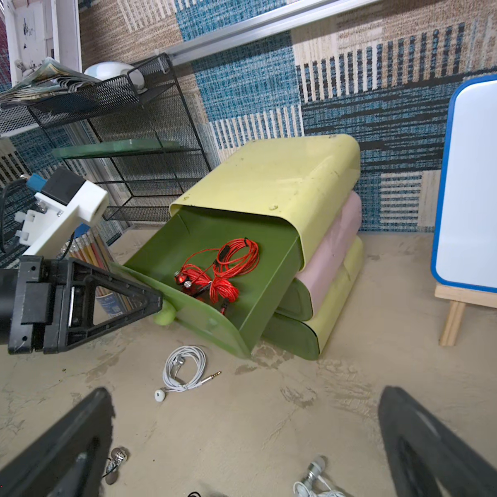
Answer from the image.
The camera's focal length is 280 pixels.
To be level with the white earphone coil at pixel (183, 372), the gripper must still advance 25.0 centimeters.
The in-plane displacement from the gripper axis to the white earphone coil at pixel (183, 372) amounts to 10.4 centimeters to the left and 27.8 centimeters down.
